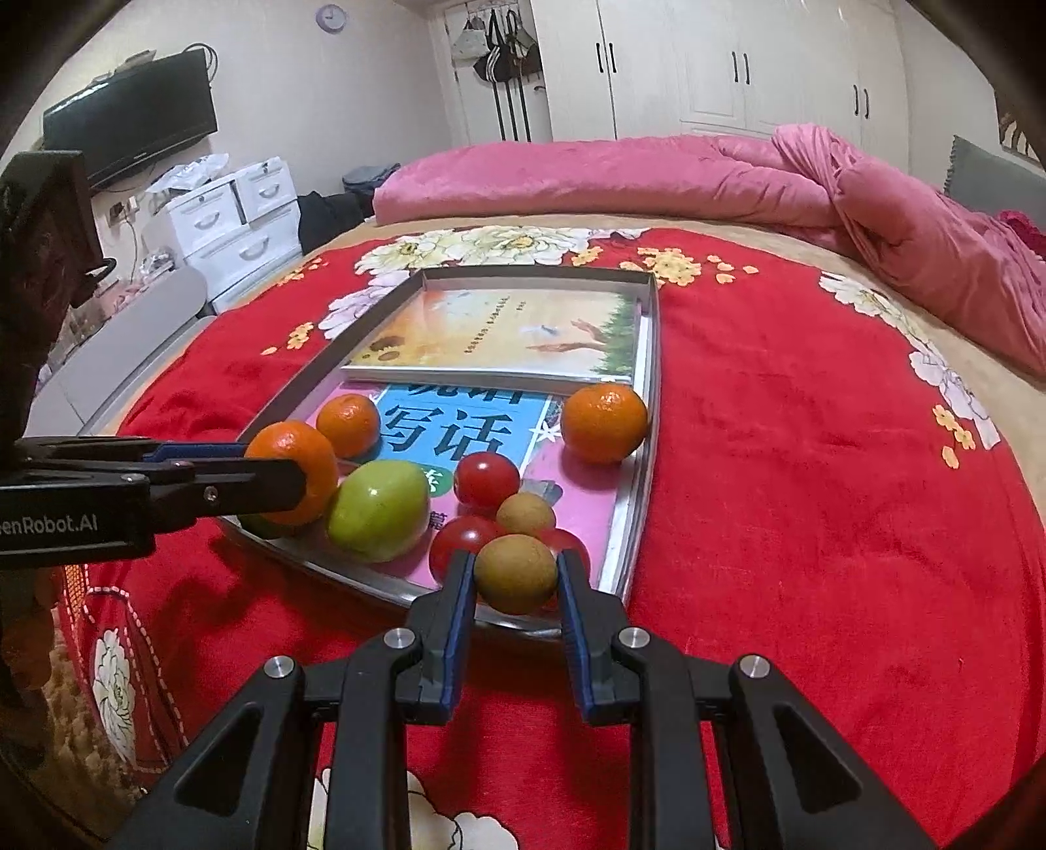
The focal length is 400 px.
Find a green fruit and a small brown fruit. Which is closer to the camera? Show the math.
Green fruit: pixel (380, 510), depth ≈ 15.0 cm
Small brown fruit: pixel (515, 573), depth ≈ 10.7 cm
Comparison: 10.7 < 15.0
Closer: small brown fruit
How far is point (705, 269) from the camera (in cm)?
33.6
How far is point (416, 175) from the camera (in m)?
0.688
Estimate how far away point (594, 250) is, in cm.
39.5
